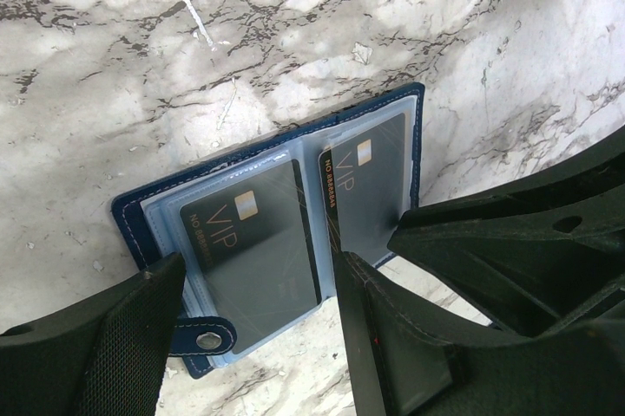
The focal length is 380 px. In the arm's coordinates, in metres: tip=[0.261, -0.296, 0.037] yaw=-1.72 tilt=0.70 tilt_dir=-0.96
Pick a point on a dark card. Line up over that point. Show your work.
Dark card: pixel (247, 229)
Where the gripper would land: (242, 244)
Error right in the image: about 0.002 m
Error up in the image: about 0.006 m
Image right, in the arm's axes = (cos(yaw), sin(yaw)) = (cos(-1.72), sin(-1.72)) = (-0.149, -0.989)
Image up, in the arm's axes = (-sin(yaw), cos(yaw)) = (0.989, -0.149)
Move = error right * image right + error up * image up = 0.002 * (-0.149, -0.989) + 0.006 * (0.989, -0.149) = (0.006, -0.003) m
New position = tip + move = (0.261, -0.296) + (0.006, -0.003) = (0.267, -0.299) m
Distance to move = sqrt(0.006^2 + (-0.003)^2) = 0.007 m
Lined up to begin with (within 0.02 m)? 0.007 < 0.02, so yes
